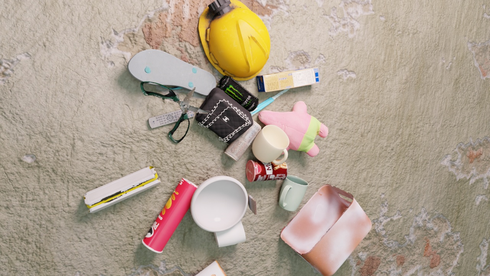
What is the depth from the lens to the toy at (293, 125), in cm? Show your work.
Edge pixels: (268, 110), (314, 156)
Real size parallel to the image plane: about 21.5 cm
Apparent size = sqrt((314 - 268)^2 + (156 - 110)^2) = 65 px
Focal length: about 350 px
Depth = focal length * real size / apparent size = 350 * 21.5 / 65 = 115.8 cm
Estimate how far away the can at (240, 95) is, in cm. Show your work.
Edge pixels: (220, 79), (256, 107)
Real size parallel to the image plane: about 14.2 cm
Apparent size = sqrt((256 - 220)^2 + (107 - 79)^2) = 46 px
Depth = focal length * real size / apparent size = 350 * 14.2 / 46 = 108.0 cm
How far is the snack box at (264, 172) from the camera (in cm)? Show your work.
Edge pixels: (245, 170), (287, 170)
Real size parallel to the image plane: about 13.7 cm
Apparent size = 287 - 245 = 42 px
Depth = focal length * real size / apparent size = 350 * 13.7 / 42 = 114.2 cm
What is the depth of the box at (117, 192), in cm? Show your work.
Edge pixels: (85, 204), (157, 173)
Real size parallel to the image plane: about 22.2 cm
Apparent size = sqrt((157 - 85)^2 + (204 - 173)^2) = 78 px
Depth = focal length * real size / apparent size = 350 * 22.2 / 78 = 99.6 cm
